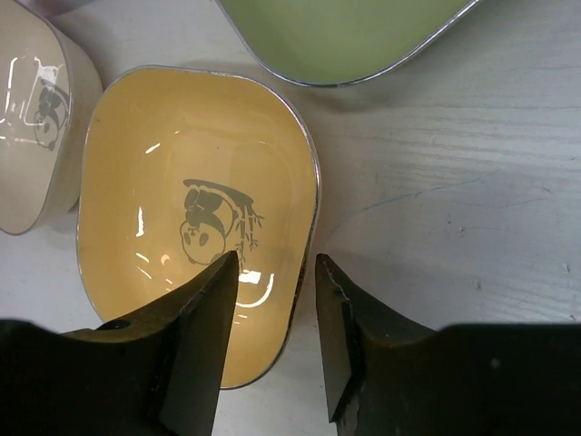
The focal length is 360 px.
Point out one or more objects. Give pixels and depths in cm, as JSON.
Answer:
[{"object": "yellow plate", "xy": [182, 228], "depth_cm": 21.1}, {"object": "green plate", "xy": [345, 37], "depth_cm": 15.7}]

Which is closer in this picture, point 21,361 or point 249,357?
point 21,361

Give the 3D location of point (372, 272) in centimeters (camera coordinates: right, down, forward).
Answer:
(3.7, 2.3, 16.3)

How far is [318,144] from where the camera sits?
0.559ft

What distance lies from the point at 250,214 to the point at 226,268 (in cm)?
6.7

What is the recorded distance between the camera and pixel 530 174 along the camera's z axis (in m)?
0.132

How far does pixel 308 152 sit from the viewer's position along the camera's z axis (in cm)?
13.5

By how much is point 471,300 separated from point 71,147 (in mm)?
228

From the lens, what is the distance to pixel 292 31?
0.163m

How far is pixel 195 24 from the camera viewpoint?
199mm

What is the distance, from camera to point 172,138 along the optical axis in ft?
0.665

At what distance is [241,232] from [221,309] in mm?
82

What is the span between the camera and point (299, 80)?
0.134 meters

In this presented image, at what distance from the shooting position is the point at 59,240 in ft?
0.908

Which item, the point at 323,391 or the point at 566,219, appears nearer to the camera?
the point at 566,219

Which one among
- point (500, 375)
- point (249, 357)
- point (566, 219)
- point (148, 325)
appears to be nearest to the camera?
point (500, 375)

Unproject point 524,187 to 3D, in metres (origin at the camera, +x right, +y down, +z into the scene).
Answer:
(0.088, -0.014, 0.133)

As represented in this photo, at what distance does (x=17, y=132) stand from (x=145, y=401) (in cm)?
31.1
